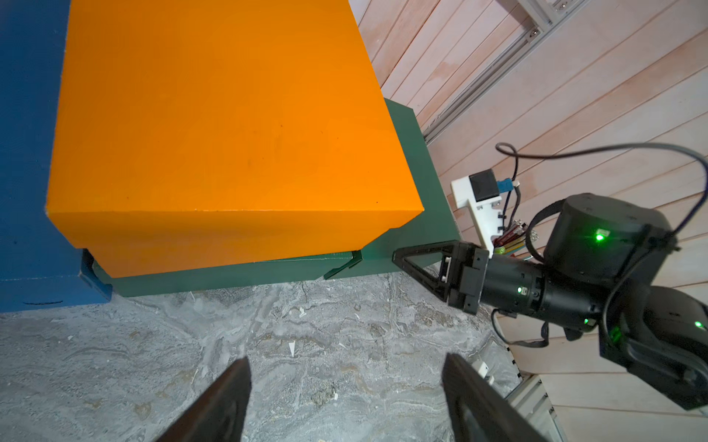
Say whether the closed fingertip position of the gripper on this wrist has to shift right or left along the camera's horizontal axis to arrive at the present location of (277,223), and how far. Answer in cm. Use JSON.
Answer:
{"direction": "left", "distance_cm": 5.1}

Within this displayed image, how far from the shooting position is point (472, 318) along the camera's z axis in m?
0.581

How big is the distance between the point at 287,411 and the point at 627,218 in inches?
15.78

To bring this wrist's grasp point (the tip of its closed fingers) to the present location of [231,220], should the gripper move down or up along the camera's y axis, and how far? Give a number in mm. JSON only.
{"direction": "up", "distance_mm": 53}

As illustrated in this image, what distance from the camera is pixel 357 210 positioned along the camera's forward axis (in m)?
0.200

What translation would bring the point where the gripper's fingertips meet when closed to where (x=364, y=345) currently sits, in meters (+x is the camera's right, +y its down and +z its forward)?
(0.027, 0.138, 0.320)

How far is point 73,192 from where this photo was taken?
0.373 feet

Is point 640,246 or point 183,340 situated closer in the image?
point 640,246

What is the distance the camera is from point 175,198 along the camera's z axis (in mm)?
134

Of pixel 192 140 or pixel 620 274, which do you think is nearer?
pixel 192 140

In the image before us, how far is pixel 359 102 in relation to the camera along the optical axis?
0.849ft

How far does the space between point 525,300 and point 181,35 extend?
0.357 meters

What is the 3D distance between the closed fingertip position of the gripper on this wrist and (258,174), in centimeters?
12.4

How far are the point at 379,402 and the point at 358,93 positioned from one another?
41.5 cm

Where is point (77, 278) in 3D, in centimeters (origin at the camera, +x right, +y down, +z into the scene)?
(-20.9, 3.8, 19.2)

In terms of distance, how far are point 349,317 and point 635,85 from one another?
0.707 m

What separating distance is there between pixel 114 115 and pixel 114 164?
0.029m

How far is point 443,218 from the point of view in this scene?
1.537 feet

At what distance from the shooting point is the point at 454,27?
21.85 inches

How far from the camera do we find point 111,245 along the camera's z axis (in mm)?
149

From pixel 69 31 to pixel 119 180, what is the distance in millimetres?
93

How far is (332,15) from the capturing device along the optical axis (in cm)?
30.0

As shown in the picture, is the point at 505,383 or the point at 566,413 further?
the point at 566,413

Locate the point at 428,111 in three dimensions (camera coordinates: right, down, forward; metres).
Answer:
(0.252, -0.333, 0.775)

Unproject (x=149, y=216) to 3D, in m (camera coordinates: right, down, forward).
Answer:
(-0.104, -0.005, 0.130)

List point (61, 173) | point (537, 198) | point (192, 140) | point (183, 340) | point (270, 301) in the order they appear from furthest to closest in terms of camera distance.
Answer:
point (537, 198) → point (270, 301) → point (183, 340) → point (192, 140) → point (61, 173)

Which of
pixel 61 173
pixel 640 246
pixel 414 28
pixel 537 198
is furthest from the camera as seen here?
pixel 537 198
